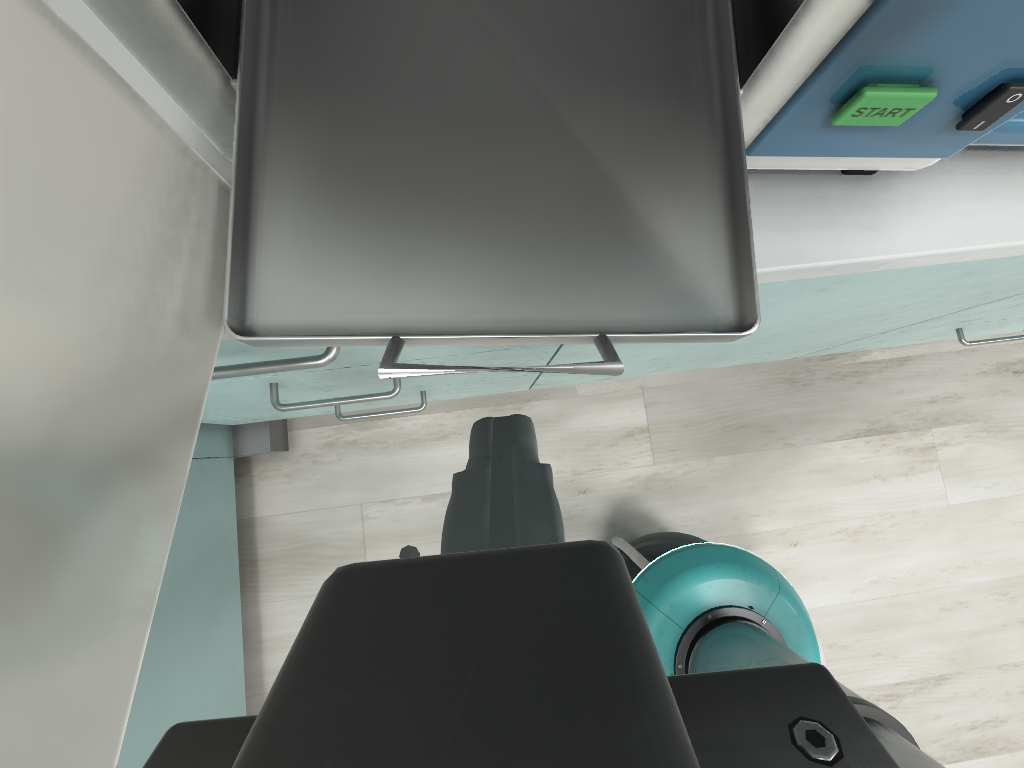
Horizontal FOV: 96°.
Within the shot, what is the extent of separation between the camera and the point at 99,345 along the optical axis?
155 millimetres

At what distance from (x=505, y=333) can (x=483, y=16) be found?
15.2 centimetres

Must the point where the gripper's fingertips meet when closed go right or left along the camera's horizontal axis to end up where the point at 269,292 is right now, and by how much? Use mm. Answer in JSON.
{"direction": "left", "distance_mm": 97}

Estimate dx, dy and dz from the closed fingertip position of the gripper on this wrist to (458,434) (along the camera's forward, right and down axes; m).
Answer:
(1.003, -0.132, 0.109)

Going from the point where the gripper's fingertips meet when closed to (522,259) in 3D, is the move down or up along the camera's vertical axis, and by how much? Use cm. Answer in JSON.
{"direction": "up", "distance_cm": 7.2}

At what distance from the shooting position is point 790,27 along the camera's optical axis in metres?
0.193

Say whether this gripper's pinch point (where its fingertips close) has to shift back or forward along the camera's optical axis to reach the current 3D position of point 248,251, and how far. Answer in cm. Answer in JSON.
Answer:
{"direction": "forward", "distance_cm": 2.2}

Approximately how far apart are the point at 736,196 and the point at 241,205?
0.676ft

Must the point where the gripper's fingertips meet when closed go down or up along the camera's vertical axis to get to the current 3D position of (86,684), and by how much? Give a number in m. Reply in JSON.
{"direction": "down", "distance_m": 0.093}

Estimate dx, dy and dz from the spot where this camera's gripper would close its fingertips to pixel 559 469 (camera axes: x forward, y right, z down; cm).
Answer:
(100.5, 12.3, 19.7)

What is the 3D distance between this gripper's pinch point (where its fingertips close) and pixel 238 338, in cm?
10.7

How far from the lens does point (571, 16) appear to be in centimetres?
21.4

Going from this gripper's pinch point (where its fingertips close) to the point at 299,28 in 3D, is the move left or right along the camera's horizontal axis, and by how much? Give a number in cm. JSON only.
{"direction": "left", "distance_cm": 9.2}

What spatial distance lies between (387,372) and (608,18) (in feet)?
0.642

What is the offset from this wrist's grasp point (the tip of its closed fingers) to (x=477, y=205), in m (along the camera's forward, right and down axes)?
(0.032, -0.012, -0.096)

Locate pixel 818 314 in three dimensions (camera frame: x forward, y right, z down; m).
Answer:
(0.608, 0.403, -0.091)

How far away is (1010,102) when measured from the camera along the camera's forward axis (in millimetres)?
219

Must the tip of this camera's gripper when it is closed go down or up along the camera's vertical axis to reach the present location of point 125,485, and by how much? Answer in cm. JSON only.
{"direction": "down", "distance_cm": 2.0}

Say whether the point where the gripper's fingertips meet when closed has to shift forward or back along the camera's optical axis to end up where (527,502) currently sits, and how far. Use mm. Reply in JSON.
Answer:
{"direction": "back", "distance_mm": 57}

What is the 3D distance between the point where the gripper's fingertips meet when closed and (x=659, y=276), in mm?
99
